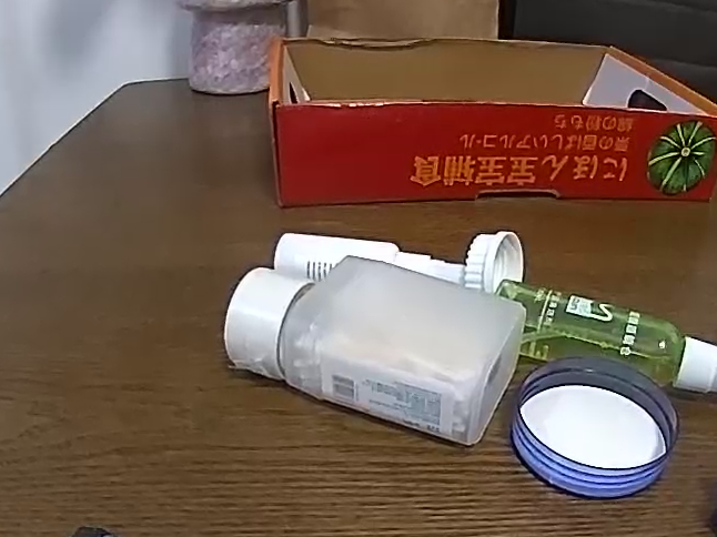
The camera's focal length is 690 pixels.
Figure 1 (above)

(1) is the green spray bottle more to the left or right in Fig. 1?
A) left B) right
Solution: B)
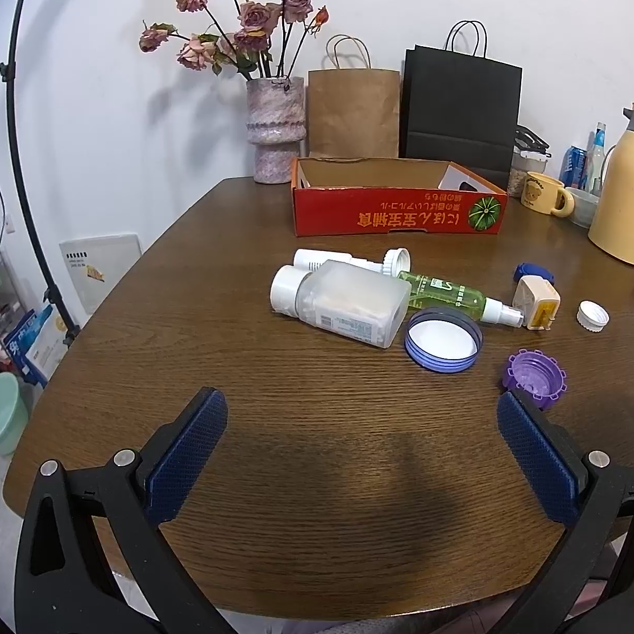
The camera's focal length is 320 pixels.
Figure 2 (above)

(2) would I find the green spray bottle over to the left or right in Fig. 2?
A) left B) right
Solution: B)
